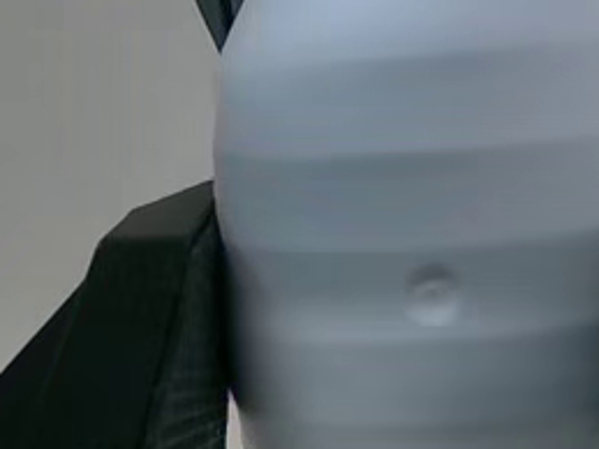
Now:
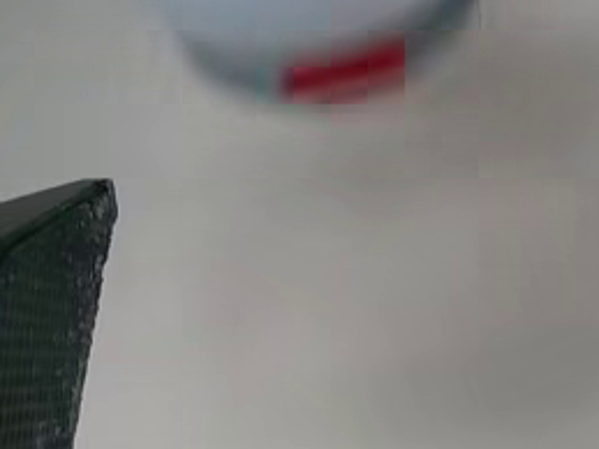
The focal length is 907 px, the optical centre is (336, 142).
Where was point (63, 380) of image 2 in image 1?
on the gripper
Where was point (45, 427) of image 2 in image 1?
on the gripper
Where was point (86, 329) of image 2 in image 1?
on the gripper
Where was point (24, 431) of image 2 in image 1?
on the gripper
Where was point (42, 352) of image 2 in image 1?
on the gripper
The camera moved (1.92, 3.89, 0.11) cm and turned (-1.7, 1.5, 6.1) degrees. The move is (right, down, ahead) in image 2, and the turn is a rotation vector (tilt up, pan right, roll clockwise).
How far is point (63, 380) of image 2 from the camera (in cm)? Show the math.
In image 1: it moves with the camera, so can't triangulate
Estimated depth ≈ 8.4 cm
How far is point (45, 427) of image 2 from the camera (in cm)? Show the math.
In image 1: it moves with the camera, so can't triangulate
Estimated depth ≈ 7.8 cm
